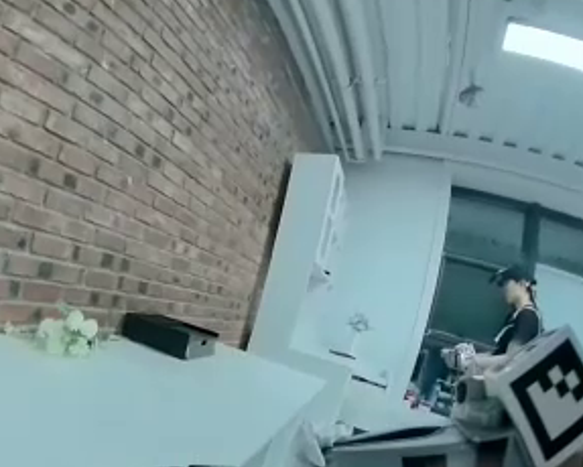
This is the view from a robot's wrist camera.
As the crow flies, the surface at x=198, y=234 to the surface at x=386, y=206 is 2.3 metres.
As for the surface at x=206, y=236 and the surface at x=386, y=206, the farther away is the surface at x=386, y=206.
Compared with the surface at x=198, y=234, the surface at x=447, y=319 is farther from the lens by 1.8 metres.
